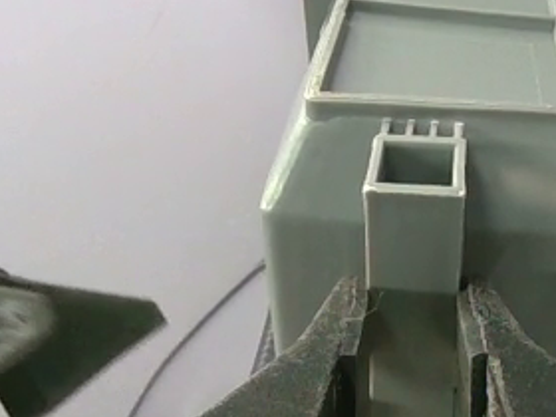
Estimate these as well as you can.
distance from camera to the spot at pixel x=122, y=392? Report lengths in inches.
25.0 in
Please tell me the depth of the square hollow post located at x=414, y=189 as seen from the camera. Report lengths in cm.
12.3 cm
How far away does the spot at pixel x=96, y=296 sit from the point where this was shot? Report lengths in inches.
13.5 in
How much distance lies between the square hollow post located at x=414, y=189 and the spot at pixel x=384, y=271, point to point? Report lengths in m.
0.016 m
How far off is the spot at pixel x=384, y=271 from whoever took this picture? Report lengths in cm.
13.1 cm
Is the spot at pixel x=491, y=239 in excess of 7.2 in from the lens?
no
